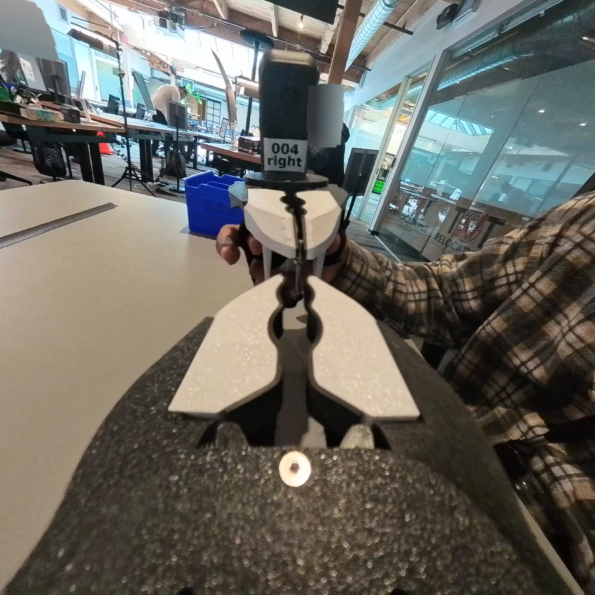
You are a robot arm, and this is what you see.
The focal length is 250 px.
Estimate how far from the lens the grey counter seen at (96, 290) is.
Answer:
It's 0.305 metres away.
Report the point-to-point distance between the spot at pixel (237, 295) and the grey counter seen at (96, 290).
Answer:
Around 0.170 metres, point to point.
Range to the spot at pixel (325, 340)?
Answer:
Maybe 0.086 metres.
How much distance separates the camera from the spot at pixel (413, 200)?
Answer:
3.600 metres or so.
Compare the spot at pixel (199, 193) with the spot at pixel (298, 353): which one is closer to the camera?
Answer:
the spot at pixel (298, 353)
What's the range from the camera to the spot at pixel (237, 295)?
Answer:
Approximately 0.372 metres.
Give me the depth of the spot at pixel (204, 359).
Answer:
0.077 metres from the camera.
